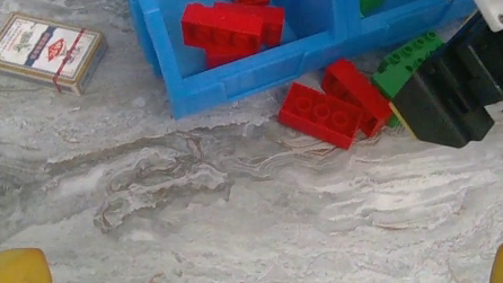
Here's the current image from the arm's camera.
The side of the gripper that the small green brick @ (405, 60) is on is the right.
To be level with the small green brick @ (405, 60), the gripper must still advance 0.305 meters.
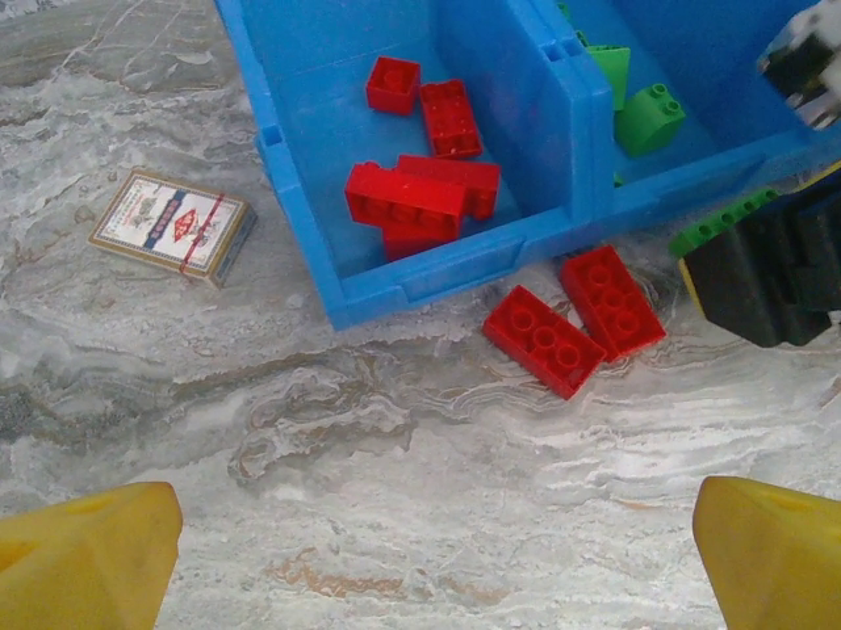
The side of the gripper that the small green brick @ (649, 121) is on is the right.
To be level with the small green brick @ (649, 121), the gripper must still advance 0.295 meters.
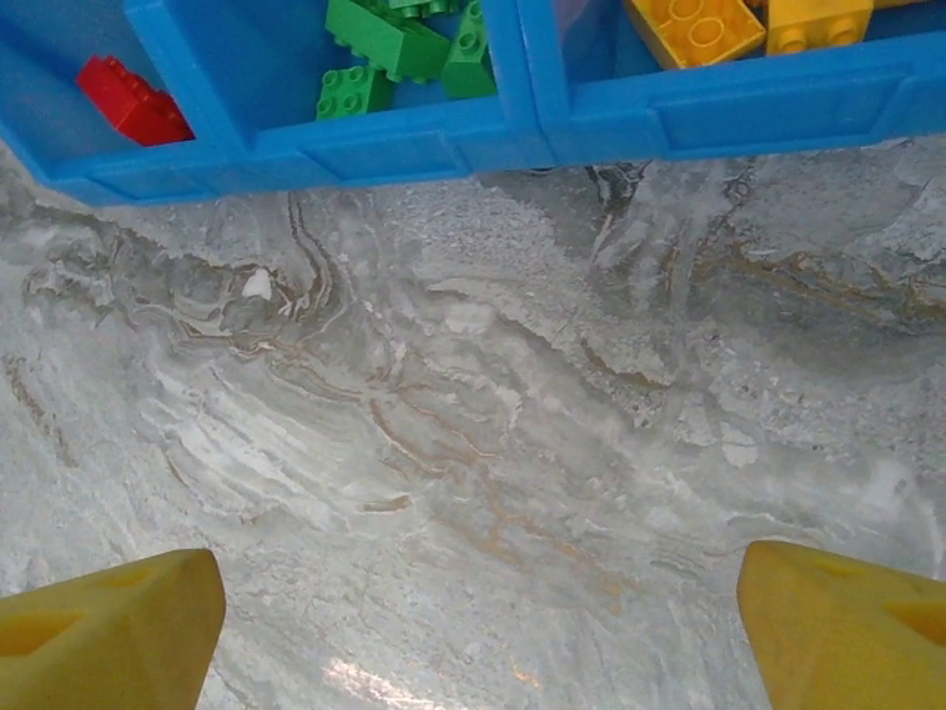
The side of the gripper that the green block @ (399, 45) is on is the left.
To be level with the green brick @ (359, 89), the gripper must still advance 0.257 meters.
